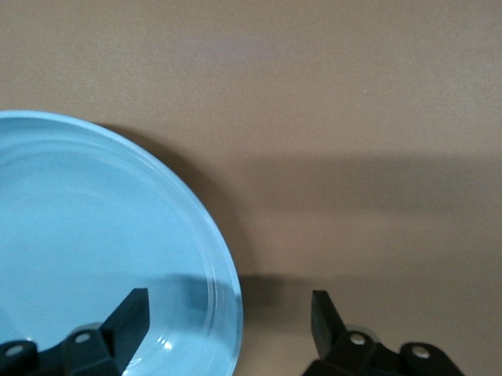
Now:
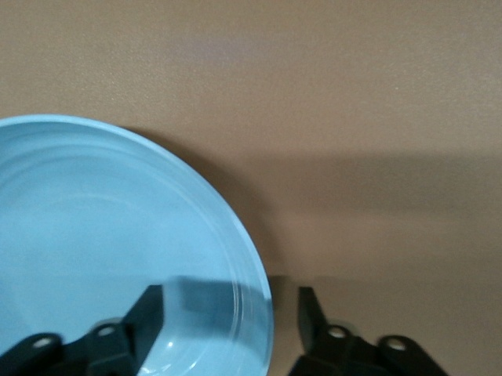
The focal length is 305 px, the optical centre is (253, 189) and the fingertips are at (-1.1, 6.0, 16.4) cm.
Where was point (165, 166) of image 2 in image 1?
[140, 162]
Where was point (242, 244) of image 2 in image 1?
[215, 242]
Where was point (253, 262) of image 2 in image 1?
[225, 258]
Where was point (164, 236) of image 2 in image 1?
[141, 232]
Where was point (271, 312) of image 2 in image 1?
[241, 307]
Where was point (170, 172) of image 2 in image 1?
[145, 168]
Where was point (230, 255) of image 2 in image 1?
[205, 252]
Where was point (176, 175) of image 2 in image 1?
[150, 171]
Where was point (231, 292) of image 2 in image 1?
[205, 286]
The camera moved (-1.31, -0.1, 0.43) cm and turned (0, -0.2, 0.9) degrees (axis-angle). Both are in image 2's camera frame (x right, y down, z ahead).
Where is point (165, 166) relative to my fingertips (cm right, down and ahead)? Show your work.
In image 1: (140, 162)
Lens distortion: small
With the camera's turn undone = (140, 162) rotated by (0, 0.2, -0.9) degrees = (141, 164)
Disparity in x = 141 − 165 = -24 px
Pixels from centre = 141 − 253 = -112 px
Depth = (focal length × move right − pixels from centre × move ahead) ÷ disparity = (305 × (-1.31) − (-112) × 0.43) ÷ (-24) = (-399.55 − (-48.16)) ÷ (-24) = -351.39 ÷ (-24) = 14.6 cm
Right of the camera = (x − centre x) × depth ÷ focal length = (165 − 253) × 14.6 ÷ 305 = -4.2 cm
Down from the camera = (y − centre y) × depth ÷ focal length = (166 − 189) × 14.6 ÷ 305 = -1.1 cm
Offset = (right, down, depth) − fingertips = (-4.2, -1.1, 14.6) − (-1.1, 6.0, 16.4) = (-3.1, -7.1, -1.8) cm
Between the fingers? no
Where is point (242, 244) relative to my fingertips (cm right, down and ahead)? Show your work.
In image 1: (215, 242)
Lens distortion: small
With the camera's turn undone = (215, 242) rotated by (0, 0.2, -0.9) degrees = (217, 243)
Disparity in x = 217 − 242 = -25 px
Pixels from centre = 217 − 253 = -36 px
Depth = (focal length × move right − pixels from centre × move ahead) ÷ disparity = (305 × (-1.31) − (-36) × 0.43) ÷ (-25) = (-399.55 − (-15.48)) ÷ (-25) = -384.07 ÷ (-25) = 15.4 cm
Right of the camera = (x − centre x) × depth ÷ focal length = (242 − 253) × 15.4 ÷ 305 = -0.6 cm
Down from the camera = (y − centre y) × depth ÷ focal length = (244 − 189) × 15.4 ÷ 305 = 2.8 cm
Offset = (right, down, depth) − fingertips = (-0.6, 2.8, 15.4) − (-1.1, 6.0, 16.4) = (0.5, -3.2, -1.0) cm
Between the fingers? no
